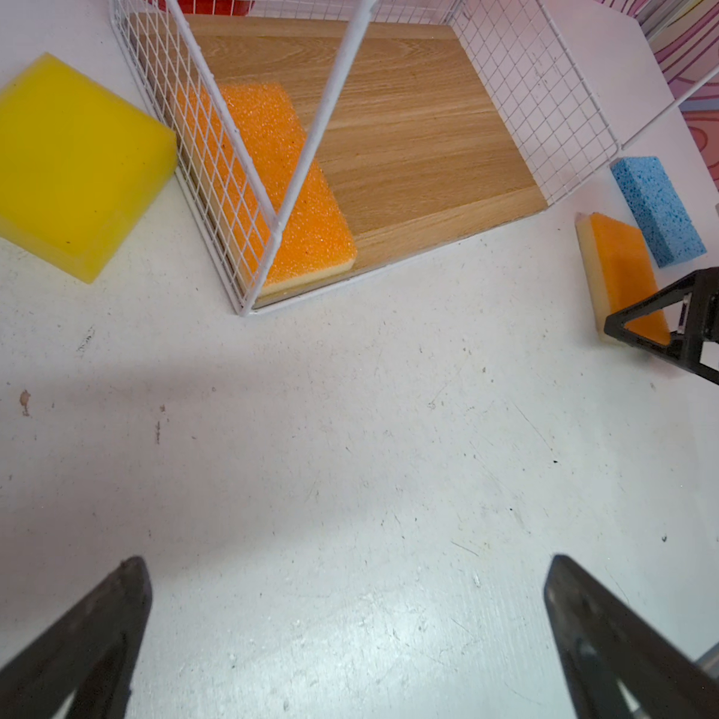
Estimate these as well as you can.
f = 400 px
1. If the camera rolled a half turn around its lens axis, which side of the image would the orange rectangular foam sponge located at (x=616, y=256) be on, right or left?
left
2. If the gripper shifted slightly left, as seen from its camera, would its distance to the yellow sponge located at (x=53, y=168) become larger or smaller?
smaller
3. Assuming they are the same real size, which would fill less of this camera's frame, the orange rectangular foam sponge located at (x=616, y=256) or the yellow sponge located at (x=53, y=168)?
the orange rectangular foam sponge
4. If someone wants the gripper to back off from the orange rectangular foam sponge located at (x=616, y=256), which way, left or right, should they move it in the camera's view?
left
